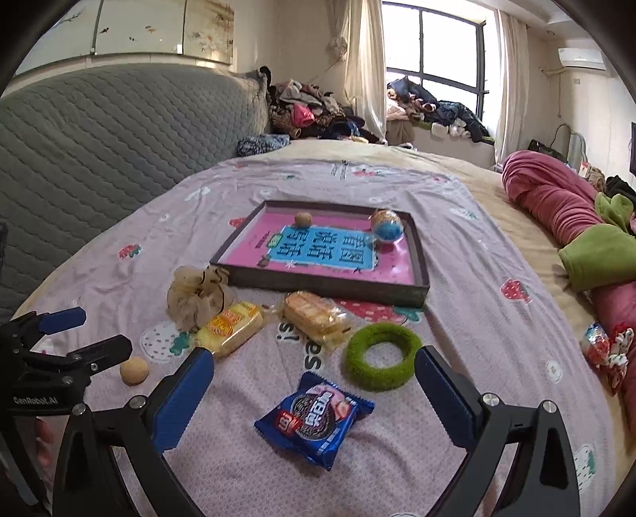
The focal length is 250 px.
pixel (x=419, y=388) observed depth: 19.6cm
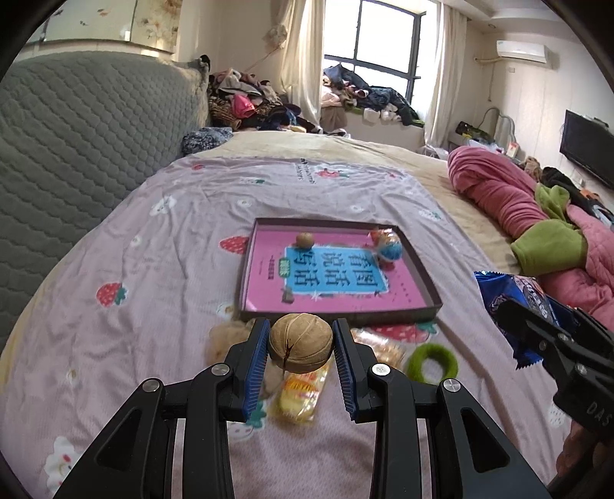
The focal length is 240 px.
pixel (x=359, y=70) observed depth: 242.6cm
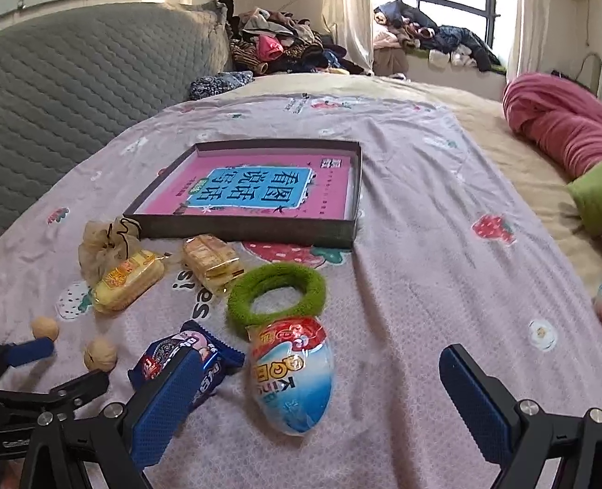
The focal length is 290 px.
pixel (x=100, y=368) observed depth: 17.5cm
